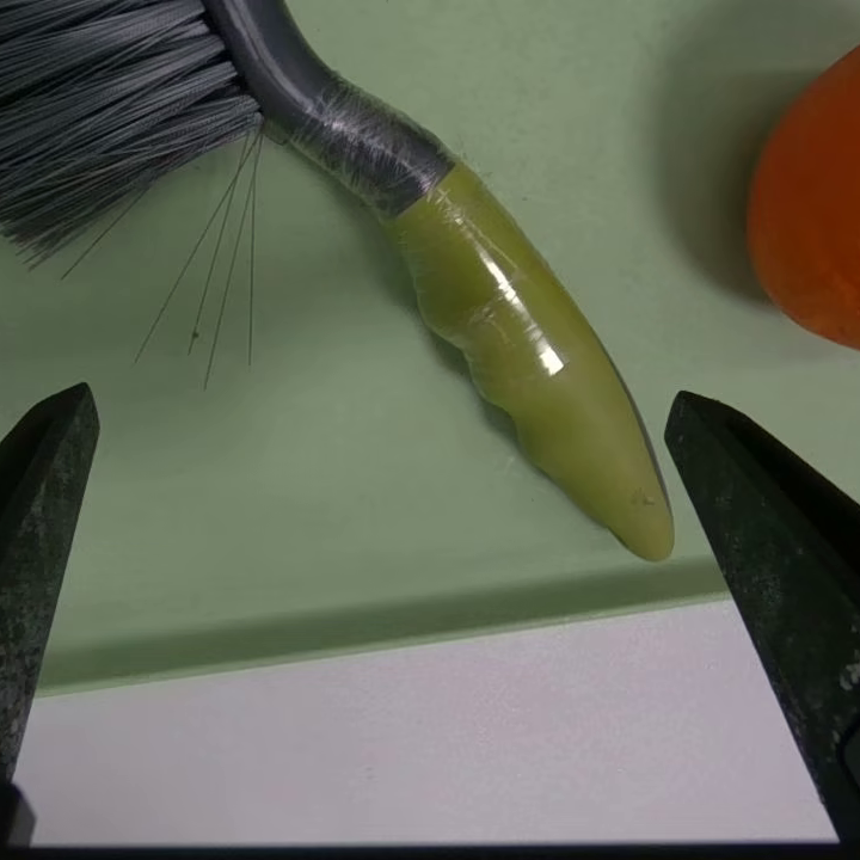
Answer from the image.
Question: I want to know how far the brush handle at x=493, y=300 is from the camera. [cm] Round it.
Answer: Around 17 cm

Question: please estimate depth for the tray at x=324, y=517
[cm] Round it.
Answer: Around 21 cm

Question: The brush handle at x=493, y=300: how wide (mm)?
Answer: Around 27 mm

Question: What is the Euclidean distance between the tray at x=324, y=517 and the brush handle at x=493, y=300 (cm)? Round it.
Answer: Around 7 cm

